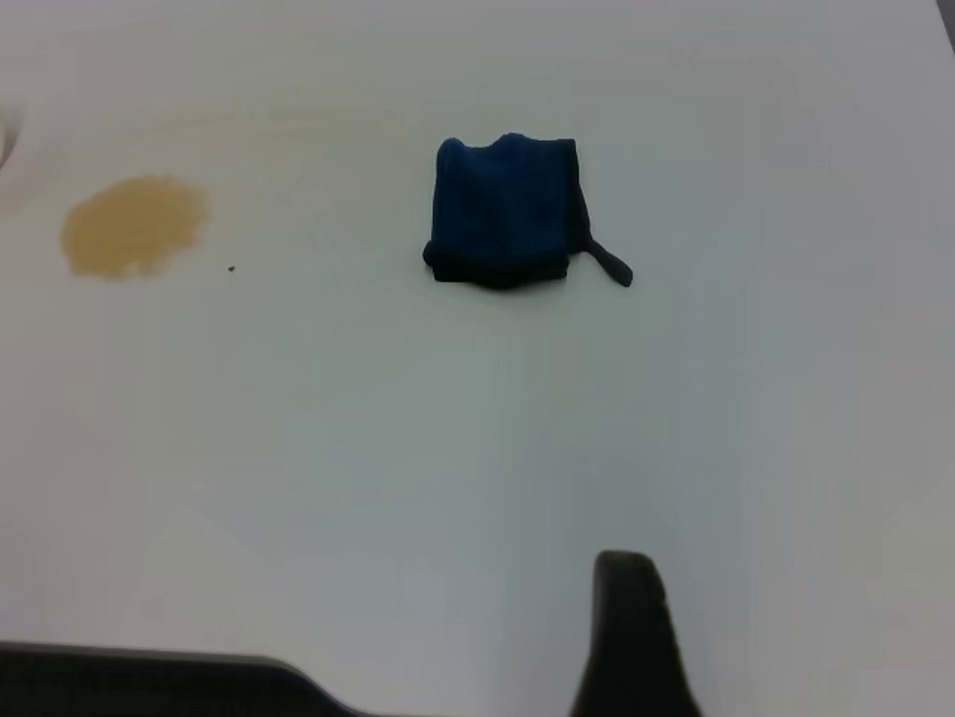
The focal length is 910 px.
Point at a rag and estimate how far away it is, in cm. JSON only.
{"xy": [503, 209], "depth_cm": 58.5}
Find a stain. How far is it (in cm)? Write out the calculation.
Location: (133, 224)
Edge pixels: (59, 236), (207, 218)
Size in pixels = sqrt((207 - 59)**2 + (236 - 218)**2) = 149 px
Real size ~ 9.7 cm
Distance = focal length * real size / size in pixels = 910 * 9.7 / 149 = 59.2 cm
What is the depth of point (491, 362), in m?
0.556
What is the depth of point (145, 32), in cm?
72.6
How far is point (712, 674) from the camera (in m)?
0.454
